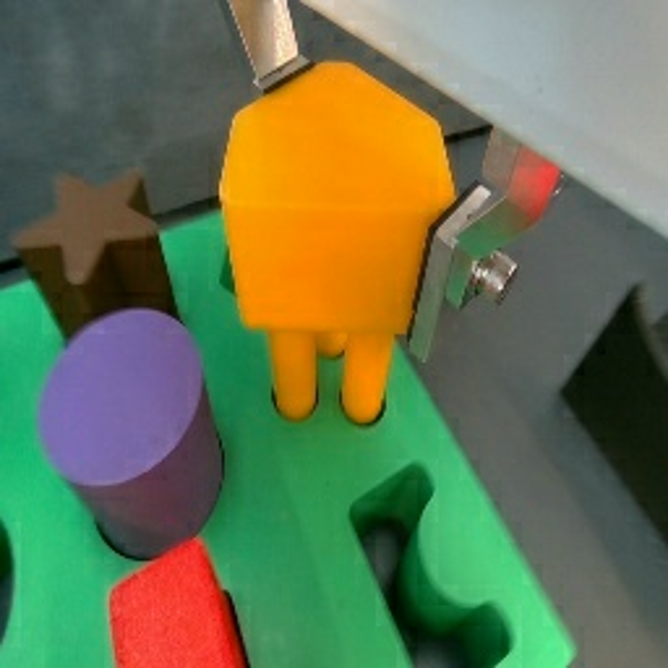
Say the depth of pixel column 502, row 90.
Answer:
approx. 0.066 m
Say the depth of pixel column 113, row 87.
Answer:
approx. 0.292 m
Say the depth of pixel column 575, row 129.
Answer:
approx. 0.061 m
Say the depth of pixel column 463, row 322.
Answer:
approx. 0.287 m
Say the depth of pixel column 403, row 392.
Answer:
approx. 0.195 m
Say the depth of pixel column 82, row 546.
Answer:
approx. 0.154 m
